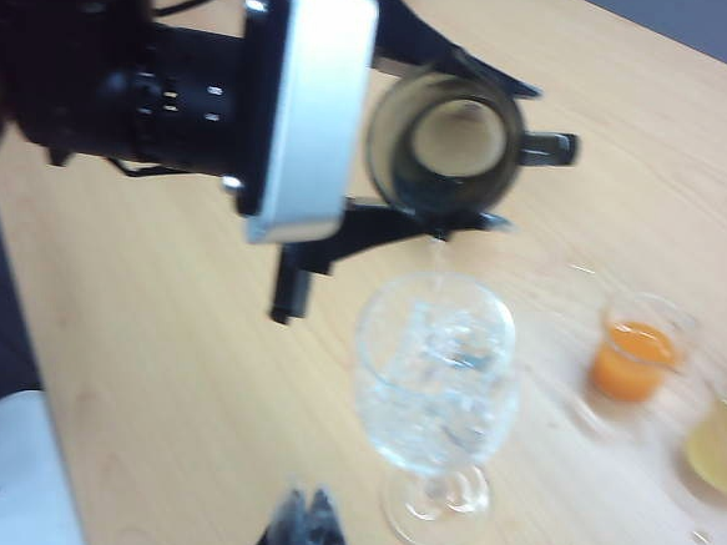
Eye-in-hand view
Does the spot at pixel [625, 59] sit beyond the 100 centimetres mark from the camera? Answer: nope
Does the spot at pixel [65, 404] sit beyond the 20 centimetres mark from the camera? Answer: yep
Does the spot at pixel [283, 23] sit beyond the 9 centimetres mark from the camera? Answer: yep
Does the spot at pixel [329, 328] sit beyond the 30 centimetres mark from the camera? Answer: yep
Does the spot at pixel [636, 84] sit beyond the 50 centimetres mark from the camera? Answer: yep
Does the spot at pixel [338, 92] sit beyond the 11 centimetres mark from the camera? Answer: yep
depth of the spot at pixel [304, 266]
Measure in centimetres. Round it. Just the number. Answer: 23
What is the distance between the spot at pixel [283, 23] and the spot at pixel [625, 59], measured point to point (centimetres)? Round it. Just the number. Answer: 68
